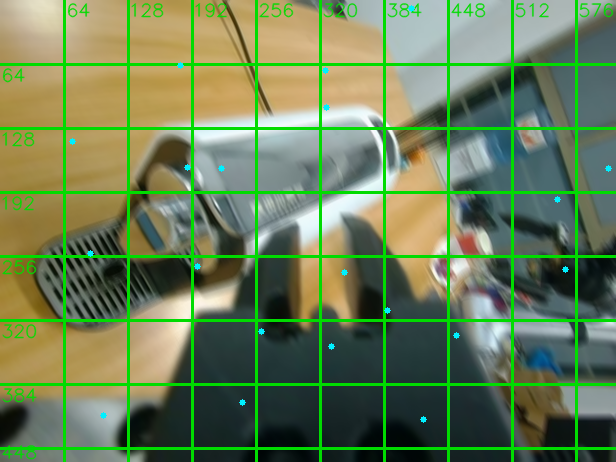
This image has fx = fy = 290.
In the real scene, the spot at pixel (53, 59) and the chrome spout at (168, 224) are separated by 28.5 cm, point to point.
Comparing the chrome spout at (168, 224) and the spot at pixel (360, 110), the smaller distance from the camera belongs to the chrome spout at (168, 224).
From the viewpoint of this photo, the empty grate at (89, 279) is 24.4 cm away.
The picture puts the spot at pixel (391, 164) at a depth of 25.8 cm.
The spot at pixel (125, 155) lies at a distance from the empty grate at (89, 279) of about 14.0 cm.
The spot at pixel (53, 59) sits 27.1 cm from the camera.
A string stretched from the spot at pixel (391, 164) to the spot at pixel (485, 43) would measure 216.8 cm.
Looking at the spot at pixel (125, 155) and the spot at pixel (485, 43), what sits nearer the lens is the spot at pixel (125, 155).
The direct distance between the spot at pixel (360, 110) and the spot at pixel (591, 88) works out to 254.4 cm.
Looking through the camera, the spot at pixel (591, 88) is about 180.4 cm away.
